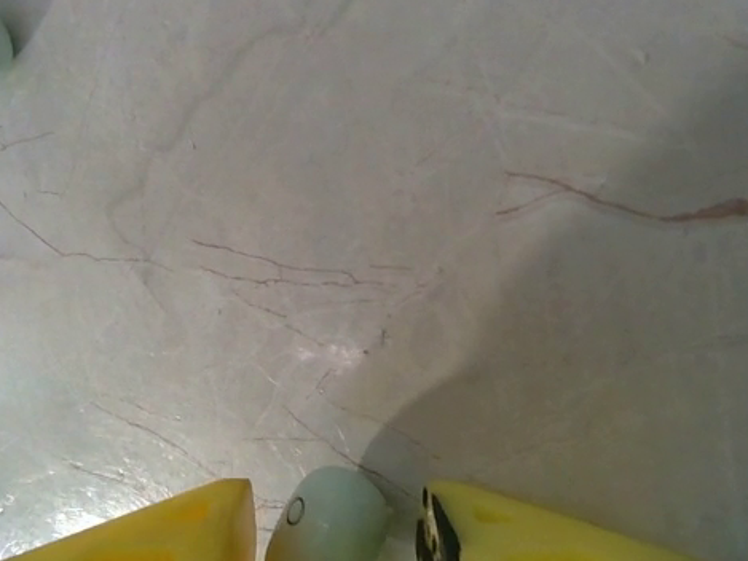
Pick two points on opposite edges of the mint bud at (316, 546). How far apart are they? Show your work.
Real size ≈ 1.7 cm
Edge pixels: (270, 538), (380, 557)
Apparent size = √((380 - 270)² + (557 - 538)²) = 112 px
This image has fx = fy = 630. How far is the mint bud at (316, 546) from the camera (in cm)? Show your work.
Depth = focal length · real size / apparent size = 630 · 1.7 / 112 = 9.6 cm
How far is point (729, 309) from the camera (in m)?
0.067
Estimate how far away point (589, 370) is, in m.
0.076
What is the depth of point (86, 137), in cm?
11.3
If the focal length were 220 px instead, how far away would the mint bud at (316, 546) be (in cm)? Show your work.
Depth = focal length · real size / apparent size = 220 · 1.7 / 112 = 3.3 cm
